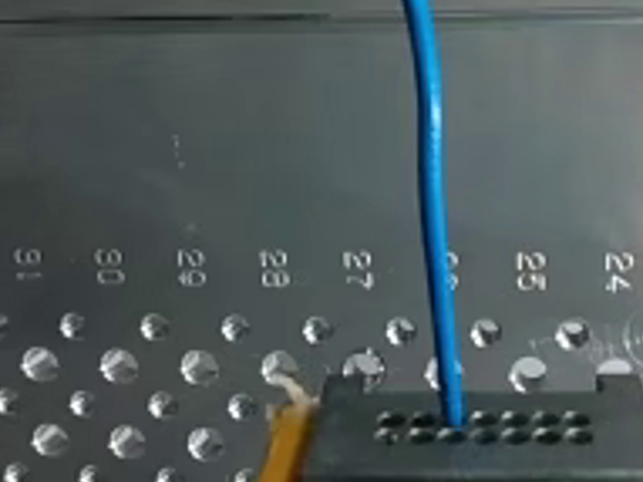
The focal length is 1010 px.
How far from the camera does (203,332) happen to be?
0.815 ft

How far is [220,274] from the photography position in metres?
0.24

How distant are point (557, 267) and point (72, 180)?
0.11 meters

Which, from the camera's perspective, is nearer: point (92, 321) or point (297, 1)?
point (297, 1)

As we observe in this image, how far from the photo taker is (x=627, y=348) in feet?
0.73

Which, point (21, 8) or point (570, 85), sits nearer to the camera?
point (570, 85)

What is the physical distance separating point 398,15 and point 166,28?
0.171 feet

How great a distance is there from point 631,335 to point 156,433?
0.12 meters

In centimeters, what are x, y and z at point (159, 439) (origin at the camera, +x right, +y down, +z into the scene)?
(-4.0, 4.9, 25.8)

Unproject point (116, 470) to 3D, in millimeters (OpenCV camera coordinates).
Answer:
(-51, 58, 263)

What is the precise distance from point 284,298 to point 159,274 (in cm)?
3.0

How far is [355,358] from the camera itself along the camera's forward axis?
0.24m

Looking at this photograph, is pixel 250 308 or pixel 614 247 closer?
pixel 614 247

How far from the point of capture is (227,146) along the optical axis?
0.24m

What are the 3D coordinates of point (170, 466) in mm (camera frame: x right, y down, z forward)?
(-38, 56, 259)

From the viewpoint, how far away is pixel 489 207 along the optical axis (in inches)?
8.84

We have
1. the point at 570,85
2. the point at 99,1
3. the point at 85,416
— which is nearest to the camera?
the point at 570,85

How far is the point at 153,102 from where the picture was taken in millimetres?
239

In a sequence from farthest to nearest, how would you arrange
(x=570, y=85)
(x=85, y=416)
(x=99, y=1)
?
(x=85, y=416), (x=99, y=1), (x=570, y=85)

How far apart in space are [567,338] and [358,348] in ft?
0.16

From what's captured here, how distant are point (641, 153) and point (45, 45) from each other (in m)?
0.14

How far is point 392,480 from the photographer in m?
0.11

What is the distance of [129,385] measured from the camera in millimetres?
256
